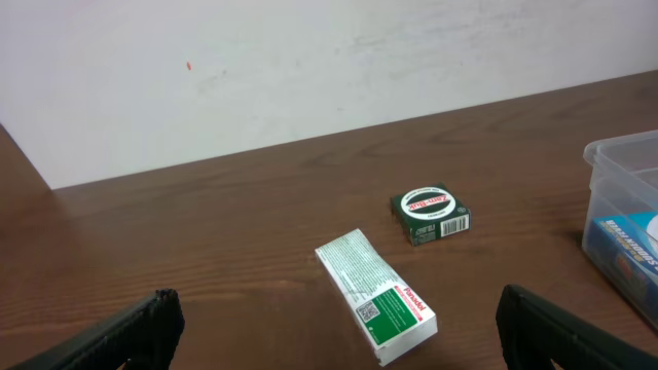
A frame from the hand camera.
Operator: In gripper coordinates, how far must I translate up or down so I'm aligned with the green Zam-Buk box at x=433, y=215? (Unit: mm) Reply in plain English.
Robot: The up/down offset of the green Zam-Buk box at x=433, y=215 from the tool axis, in the tool frame, is 102 mm down.
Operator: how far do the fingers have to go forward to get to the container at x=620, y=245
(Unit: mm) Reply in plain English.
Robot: Depth-wise, along the approach, the container at x=620, y=245 lies in front of the fingers by 131 mm.
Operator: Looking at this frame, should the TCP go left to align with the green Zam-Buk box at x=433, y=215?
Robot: No.
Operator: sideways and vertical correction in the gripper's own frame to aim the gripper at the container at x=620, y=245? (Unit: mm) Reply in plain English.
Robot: In the tool frame, pointing the fingers straight at the container at x=620, y=245 calls for a shift of 215 mm right and 75 mm down.
